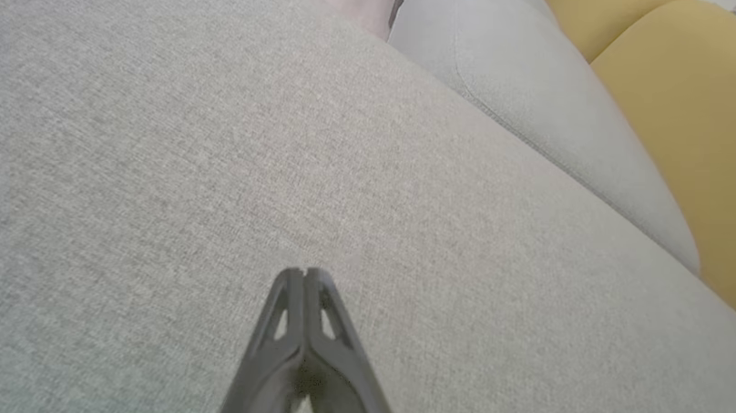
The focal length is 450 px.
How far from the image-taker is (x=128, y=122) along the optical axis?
0.558 feet

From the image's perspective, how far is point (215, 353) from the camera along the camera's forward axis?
0.14 meters

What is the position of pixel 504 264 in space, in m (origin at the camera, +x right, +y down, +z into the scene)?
(0.075, 0.033, 0.261)

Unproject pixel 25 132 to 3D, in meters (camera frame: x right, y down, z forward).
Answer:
(-0.120, -0.027, 0.142)

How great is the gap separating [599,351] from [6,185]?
0.972 feet

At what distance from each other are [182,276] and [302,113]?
0.12m

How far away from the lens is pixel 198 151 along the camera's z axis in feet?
0.60

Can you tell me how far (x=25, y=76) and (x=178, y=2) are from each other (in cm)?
11.3

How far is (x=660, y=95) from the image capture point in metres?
1.21

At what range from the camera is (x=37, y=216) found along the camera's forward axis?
0.424 feet

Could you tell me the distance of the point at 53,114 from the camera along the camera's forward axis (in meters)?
0.15

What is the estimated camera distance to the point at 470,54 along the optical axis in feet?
2.38

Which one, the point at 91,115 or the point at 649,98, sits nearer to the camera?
the point at 91,115

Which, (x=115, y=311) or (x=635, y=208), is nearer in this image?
(x=115, y=311)

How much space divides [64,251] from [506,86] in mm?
653

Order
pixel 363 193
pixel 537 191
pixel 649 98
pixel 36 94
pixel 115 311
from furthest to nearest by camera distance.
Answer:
pixel 649 98
pixel 537 191
pixel 363 193
pixel 36 94
pixel 115 311

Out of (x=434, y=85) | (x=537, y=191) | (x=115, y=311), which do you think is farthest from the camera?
(x=434, y=85)

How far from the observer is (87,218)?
138 millimetres

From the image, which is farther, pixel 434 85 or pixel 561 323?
pixel 434 85

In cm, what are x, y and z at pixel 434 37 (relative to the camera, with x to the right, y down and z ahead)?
(11.3, -29.8, 84.1)

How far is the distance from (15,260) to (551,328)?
247mm

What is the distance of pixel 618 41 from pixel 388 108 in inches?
59.98

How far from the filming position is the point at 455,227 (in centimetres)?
25.6
